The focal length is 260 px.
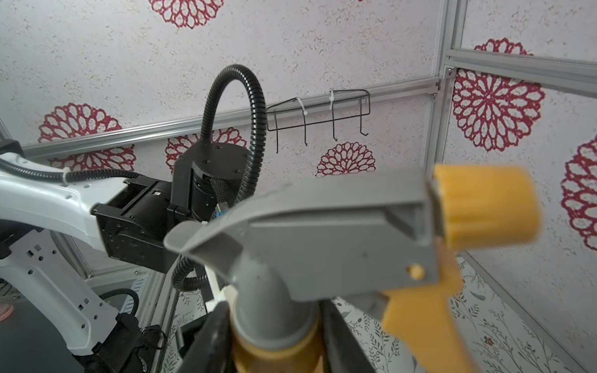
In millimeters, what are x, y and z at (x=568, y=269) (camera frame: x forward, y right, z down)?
(497, 454, 130)

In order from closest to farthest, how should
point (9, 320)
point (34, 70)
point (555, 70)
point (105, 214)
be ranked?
1. point (105, 214)
2. point (555, 70)
3. point (34, 70)
4. point (9, 320)

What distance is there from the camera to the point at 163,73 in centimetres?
53.7

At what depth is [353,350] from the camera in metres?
0.076

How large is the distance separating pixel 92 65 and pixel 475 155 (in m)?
0.866

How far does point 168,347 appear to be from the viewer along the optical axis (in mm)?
557

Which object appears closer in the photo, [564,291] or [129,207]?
[129,207]

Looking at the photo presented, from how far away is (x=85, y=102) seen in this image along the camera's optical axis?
53.5 centimetres

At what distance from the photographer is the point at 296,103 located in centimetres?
60.7

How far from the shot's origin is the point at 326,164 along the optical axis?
2.350ft

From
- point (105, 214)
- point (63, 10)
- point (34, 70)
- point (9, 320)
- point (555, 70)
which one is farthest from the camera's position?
point (9, 320)

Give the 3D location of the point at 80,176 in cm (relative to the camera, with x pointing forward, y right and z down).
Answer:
(26.4, -23.7, -1.0)

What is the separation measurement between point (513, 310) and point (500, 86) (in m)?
0.413

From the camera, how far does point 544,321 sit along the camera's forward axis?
1.837 ft

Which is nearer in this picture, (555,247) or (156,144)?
(555,247)

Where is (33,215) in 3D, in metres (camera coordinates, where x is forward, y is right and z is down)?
(0.255, -0.280, 0.029)

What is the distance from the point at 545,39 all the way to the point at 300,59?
0.416 meters

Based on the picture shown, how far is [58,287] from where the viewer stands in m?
0.352

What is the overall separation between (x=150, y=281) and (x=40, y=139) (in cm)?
41.9

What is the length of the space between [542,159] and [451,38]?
0.970 feet

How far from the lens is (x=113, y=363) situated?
16.02 inches

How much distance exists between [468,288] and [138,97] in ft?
2.724

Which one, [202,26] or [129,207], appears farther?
[202,26]
